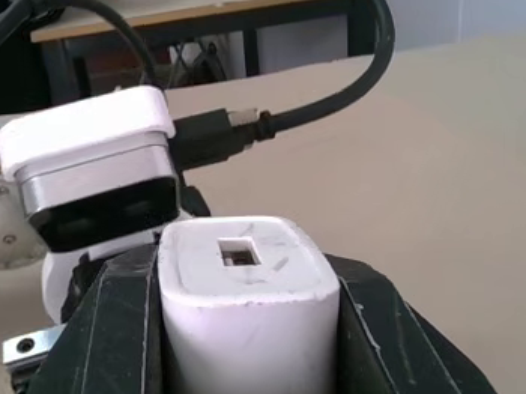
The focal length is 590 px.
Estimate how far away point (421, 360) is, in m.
0.064
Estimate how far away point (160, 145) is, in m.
0.165
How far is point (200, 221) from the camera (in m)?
0.093
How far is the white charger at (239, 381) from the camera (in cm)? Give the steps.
Real size ≈ 2.0 cm
Opposite edges: (170, 382), (334, 380)
Apparent size = √((334 − 170)² + (382 − 380)²) = 164 px
Depth = focal length × real size / apparent size = 590 × 2.0 / 164 = 7.2 cm
